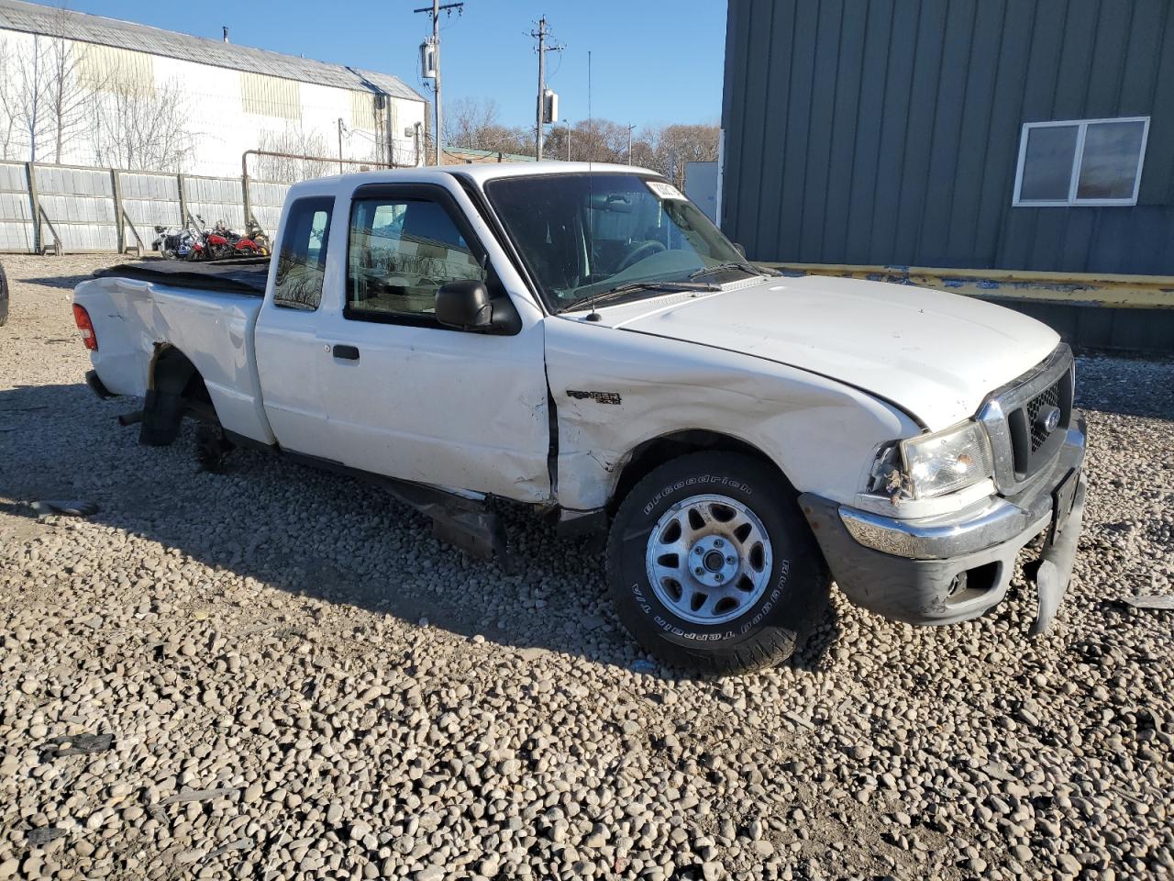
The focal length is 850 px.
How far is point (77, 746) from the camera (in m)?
2.959
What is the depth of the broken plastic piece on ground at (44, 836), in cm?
253.1
